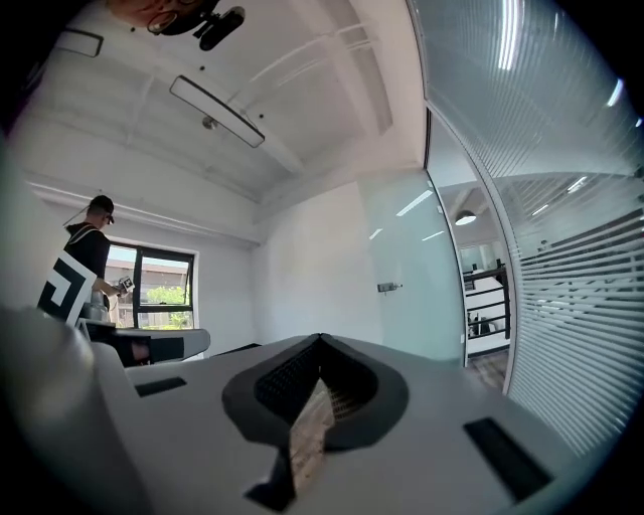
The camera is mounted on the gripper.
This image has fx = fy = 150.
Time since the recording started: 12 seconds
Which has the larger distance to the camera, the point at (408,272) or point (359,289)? point (359,289)
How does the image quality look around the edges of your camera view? The edges are strongly curved by the wide lens and fade to black in the corners.
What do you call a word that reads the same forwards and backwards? A palindrome
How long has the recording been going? 12 seconds
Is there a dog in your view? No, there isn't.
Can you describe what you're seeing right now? I see a fisheye view of a white room with a grey surface in front of me, a person in a cap near a window on the left, and glass panels and blinds on the right.
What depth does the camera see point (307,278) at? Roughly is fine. 2.2 m
